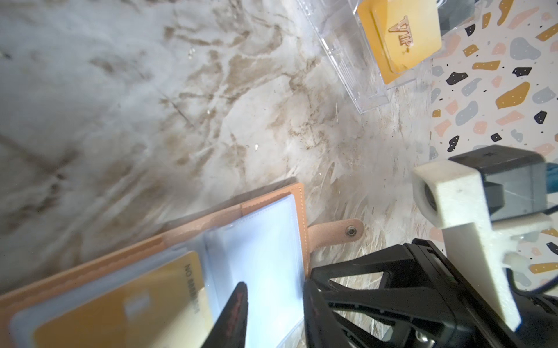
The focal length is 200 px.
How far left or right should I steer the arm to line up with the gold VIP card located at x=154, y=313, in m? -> left by 0.054
